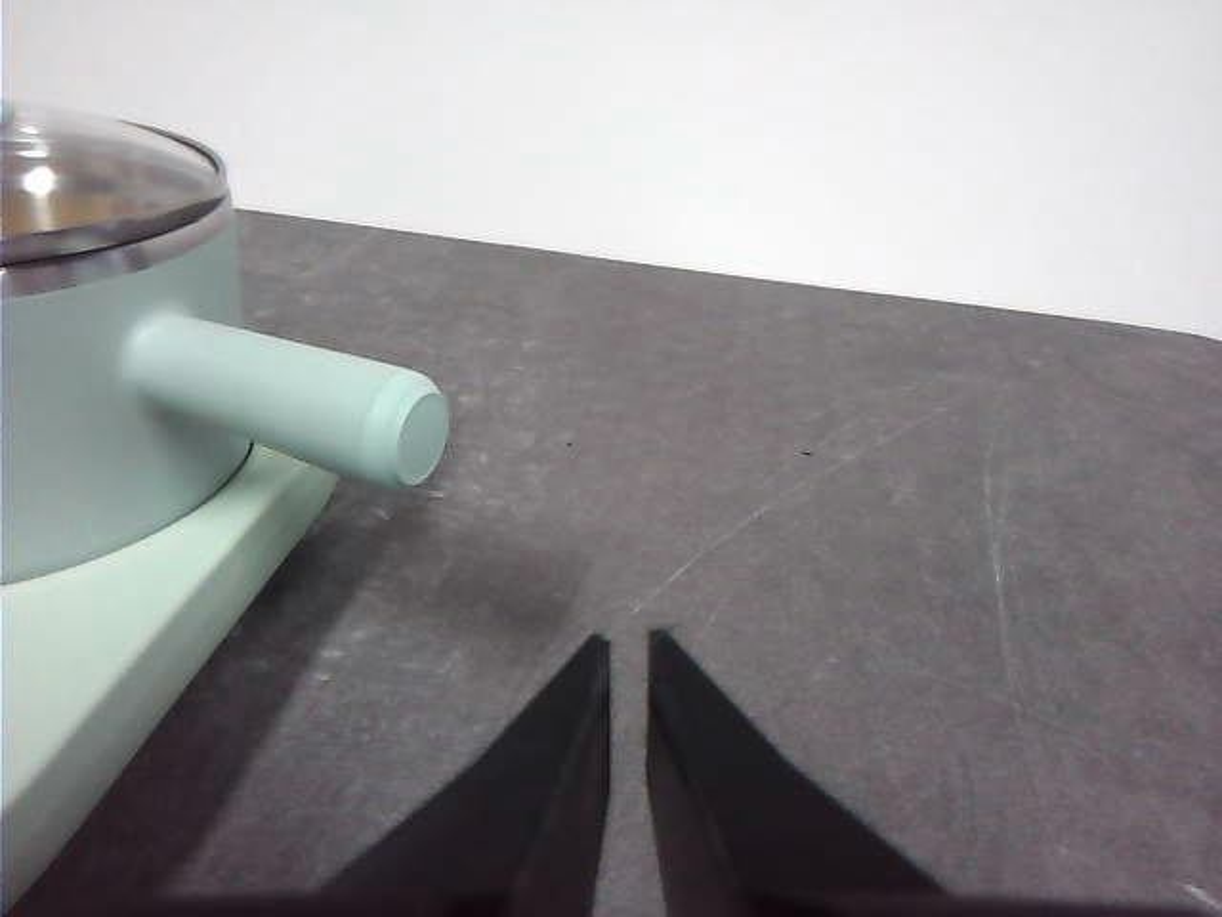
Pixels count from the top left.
For a two-finger grasp, how wide is the pot handle?

1.1 in

Work out how long the pot handle is.

3.4 in

So how far away from us is the pot handle in this picture?

8.5 in

